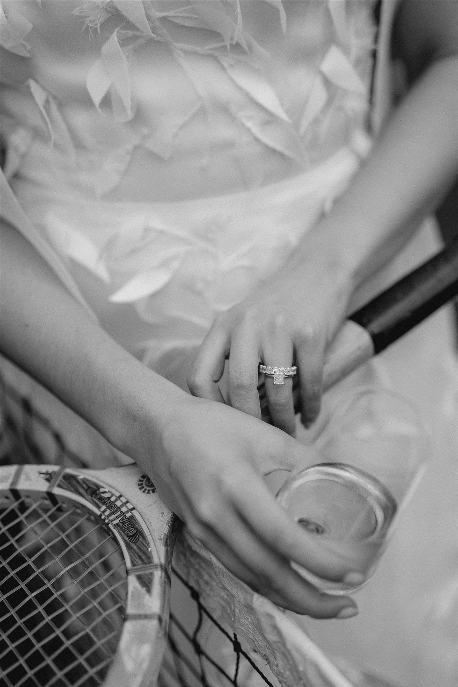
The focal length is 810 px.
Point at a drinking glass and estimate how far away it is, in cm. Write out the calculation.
Location: (359, 480)
Endpoints: (320, 589), (392, 391)
Size in pixels = √((392 − 320)² + (589 − 391)²) = 211 px
Real size ≈ 10.5 cm
Depth = focal length × real size ÷ size in pixels = 810 × 10.5 ÷ 211 = 40.3 cm
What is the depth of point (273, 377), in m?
0.445
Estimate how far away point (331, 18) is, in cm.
49.6
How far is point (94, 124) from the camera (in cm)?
49.7
